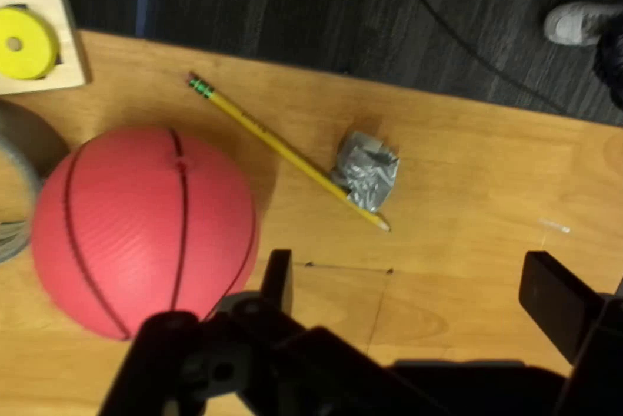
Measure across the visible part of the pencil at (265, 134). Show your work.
Physical size ≈ 18.0 cm
Edge pixels: (188, 76), (390, 229)
Size in the image = √((390 − 188)² + (229 − 76)²) = 253 px
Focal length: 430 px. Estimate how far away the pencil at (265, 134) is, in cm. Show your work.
Distance = focal length × physical size ÷ size in the image = 430 × 18.0 ÷ 253 = 30.6 cm
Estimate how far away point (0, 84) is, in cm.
24.9
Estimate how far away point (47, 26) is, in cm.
23.9
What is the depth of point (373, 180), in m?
0.298
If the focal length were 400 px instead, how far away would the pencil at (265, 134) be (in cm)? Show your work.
Distance = focal length × physical size ÷ size in the image = 400 × 18.0 ÷ 253 = 28.5 cm
